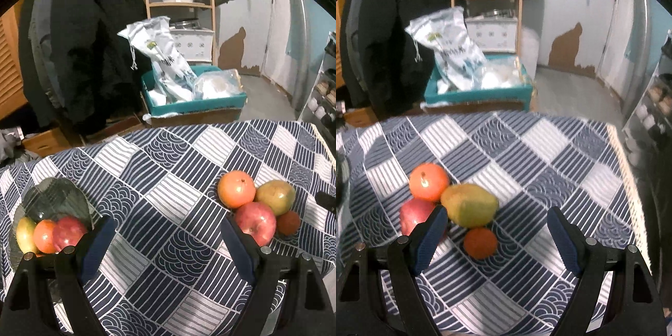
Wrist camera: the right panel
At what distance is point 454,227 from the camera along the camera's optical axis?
0.23 metres

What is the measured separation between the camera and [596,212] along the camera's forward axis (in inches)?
9.52

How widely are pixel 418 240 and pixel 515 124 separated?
293mm

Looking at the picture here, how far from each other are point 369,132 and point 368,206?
8.07 inches

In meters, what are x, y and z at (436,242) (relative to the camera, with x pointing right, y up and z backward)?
(-0.041, -0.046, -0.084)

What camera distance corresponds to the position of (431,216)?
91mm

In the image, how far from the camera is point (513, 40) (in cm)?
53.1

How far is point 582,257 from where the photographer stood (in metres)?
0.06

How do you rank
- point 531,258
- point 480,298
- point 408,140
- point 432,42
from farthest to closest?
point 432,42
point 408,140
point 531,258
point 480,298

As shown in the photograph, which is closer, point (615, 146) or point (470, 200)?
point (470, 200)

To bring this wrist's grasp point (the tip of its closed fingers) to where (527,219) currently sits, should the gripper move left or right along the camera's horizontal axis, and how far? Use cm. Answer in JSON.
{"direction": "right", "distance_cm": 4.3}

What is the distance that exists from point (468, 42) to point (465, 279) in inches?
27.64

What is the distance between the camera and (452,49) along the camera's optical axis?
42.0cm

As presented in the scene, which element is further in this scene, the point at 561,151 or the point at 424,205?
the point at 561,151

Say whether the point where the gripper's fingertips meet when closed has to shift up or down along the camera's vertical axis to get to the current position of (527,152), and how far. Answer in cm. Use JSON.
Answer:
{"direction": "up", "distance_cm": 6.5}

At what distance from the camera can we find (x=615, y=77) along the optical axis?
1.12 meters

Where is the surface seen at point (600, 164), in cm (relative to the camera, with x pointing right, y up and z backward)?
(19.5, 0.6, -28.2)

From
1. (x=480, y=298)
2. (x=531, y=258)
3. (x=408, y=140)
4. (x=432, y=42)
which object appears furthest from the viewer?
(x=432, y=42)

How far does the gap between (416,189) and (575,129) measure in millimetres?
332

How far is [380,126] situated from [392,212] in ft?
0.77

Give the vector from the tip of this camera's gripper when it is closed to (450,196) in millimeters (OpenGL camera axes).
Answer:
(-66, -2, -71)

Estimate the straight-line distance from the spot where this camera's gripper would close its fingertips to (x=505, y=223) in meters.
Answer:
0.12

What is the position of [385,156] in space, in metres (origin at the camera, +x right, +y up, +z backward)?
(-0.251, 0.024, -0.272)

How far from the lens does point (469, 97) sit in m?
0.45

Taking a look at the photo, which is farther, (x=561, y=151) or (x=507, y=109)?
(x=507, y=109)

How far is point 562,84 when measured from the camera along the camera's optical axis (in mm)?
1200

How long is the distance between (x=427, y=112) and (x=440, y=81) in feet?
0.50
